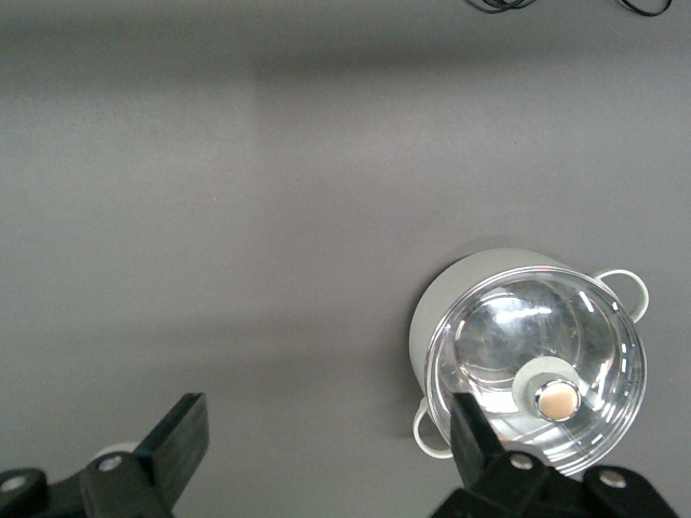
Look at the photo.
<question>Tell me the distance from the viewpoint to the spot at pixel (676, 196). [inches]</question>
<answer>The camera is 21.9 in from the spot at pixel (676, 196).</answer>
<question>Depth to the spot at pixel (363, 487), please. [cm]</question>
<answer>I'd say 62.4 cm.</answer>
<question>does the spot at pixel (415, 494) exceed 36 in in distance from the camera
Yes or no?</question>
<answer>no</answer>
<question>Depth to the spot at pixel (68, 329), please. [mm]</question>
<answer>I'd estimate 586 mm.</answer>
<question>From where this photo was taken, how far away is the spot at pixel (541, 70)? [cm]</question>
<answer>53.3 cm or so.</answer>
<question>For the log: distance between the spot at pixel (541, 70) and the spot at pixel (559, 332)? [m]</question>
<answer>approx 0.339 m</answer>
